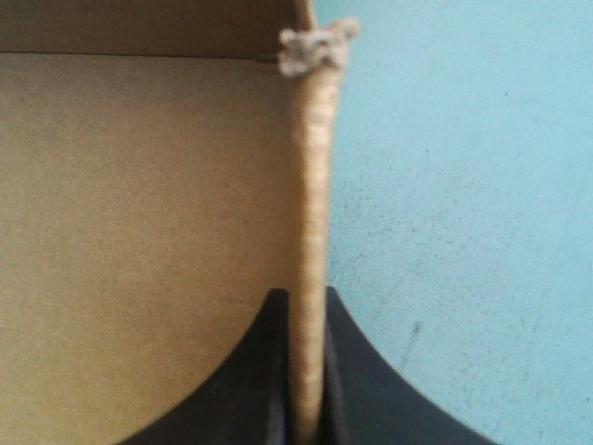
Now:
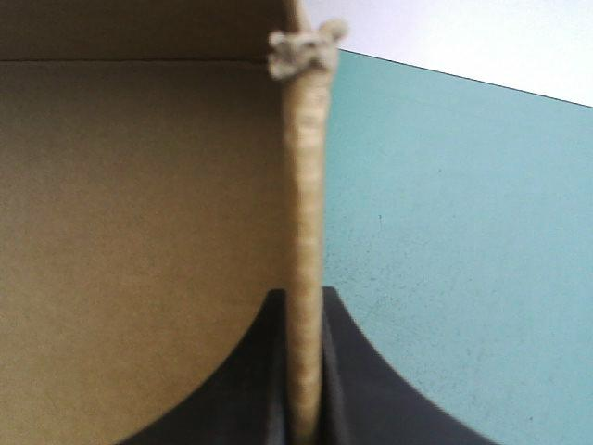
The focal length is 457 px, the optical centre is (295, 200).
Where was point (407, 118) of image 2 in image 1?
[465, 22]
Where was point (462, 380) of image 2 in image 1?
[514, 354]
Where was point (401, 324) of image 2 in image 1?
[445, 286]
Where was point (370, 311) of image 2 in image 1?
[408, 269]
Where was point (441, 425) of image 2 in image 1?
on the gripper
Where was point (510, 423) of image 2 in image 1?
[564, 403]
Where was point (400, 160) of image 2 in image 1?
[454, 80]
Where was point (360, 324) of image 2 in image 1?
[397, 284]
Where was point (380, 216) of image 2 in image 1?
[425, 152]
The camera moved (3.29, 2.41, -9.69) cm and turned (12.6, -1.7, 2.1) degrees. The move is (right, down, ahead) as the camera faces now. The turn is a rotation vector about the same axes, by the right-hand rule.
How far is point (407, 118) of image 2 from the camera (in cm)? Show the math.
In image 1: (465, 22)
Lens distortion: small
Without the rotation = (465, 22) rotated by (-12.6, 1.7, -2.1) degrees = (465, 123)
Parallax in x = 465 - 407 = 58 px
Pixels from centre = 465 - 295 = 170 px
Depth = (focal length × move right - pixels from centre × move ahead) / parallax = (457 × 3.29 - 170 × (-9.69)) / 58 = (1503.53 - (-1647.3)) / 58 = 3150.83 / 58 = 54.3 cm
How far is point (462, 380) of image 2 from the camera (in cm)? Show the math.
In image 1: (514, 354)
Lens distortion: small
Without the rotation = (514, 354) rotated by (-12.6, 1.7, -2.1) degrees = (564, 471)
Parallax in x = 564 - 462 = 102 px
Pixels from centre = 564 - 295 = 269 px
Depth = (focal length × move right - pixels from centre × move ahead) / parallax = (457 × 3.29 - 269 × (-9.69)) / 102 = (1503.53 - (-2606.61)) / 102 = 4110.14 / 102 = 40.3 cm
